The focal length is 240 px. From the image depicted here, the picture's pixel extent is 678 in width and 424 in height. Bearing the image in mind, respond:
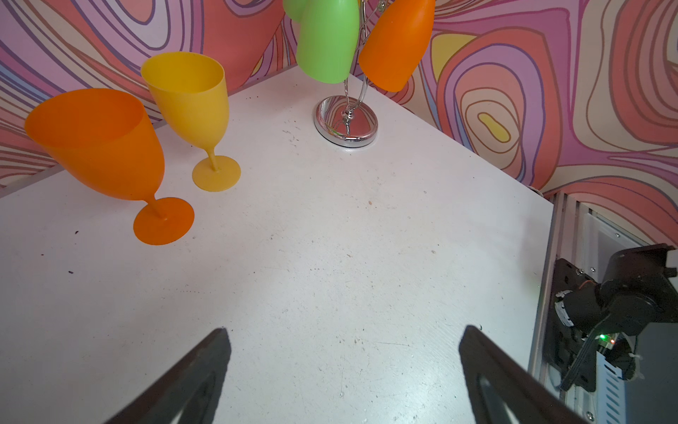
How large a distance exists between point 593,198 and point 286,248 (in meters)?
0.697

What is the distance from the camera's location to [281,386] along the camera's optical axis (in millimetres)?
275

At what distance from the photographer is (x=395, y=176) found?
19.34 inches

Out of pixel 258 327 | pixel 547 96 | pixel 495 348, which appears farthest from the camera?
pixel 547 96

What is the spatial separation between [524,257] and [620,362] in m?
0.183

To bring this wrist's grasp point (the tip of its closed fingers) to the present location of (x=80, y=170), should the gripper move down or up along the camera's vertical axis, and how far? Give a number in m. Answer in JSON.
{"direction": "up", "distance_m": 0.082}

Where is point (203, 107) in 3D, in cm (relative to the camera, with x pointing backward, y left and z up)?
(-27.5, 16.1, 10.9)

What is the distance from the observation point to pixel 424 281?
379 mm

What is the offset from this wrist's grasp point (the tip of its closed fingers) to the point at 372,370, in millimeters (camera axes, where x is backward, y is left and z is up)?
(-207, -41, -142)

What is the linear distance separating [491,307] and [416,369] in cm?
16.2

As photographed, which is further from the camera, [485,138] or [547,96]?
[485,138]

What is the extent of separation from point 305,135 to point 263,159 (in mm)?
106

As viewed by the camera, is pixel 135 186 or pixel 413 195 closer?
pixel 135 186

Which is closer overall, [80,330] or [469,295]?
[80,330]

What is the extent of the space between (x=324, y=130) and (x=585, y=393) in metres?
0.578

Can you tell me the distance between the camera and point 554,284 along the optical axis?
16.34 inches

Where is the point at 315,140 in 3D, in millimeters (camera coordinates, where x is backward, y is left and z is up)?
(-503, 55, 135)

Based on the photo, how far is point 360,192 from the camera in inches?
17.72

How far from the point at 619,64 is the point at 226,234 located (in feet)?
2.334

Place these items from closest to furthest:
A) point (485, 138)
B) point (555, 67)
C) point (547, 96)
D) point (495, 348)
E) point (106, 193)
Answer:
point (495, 348), point (106, 193), point (555, 67), point (547, 96), point (485, 138)

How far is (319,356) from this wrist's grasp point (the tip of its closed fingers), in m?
0.239

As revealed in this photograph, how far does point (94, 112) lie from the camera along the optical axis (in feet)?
0.786

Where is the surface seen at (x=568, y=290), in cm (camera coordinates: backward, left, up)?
(-39.8, -38.2, -12.9)

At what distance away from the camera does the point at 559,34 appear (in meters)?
0.434

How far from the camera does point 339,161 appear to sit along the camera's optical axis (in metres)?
0.483

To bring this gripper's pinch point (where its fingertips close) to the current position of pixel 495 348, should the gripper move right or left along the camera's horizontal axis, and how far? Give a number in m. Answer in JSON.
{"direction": "right", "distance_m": 0.052}

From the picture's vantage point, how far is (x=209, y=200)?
38.0cm
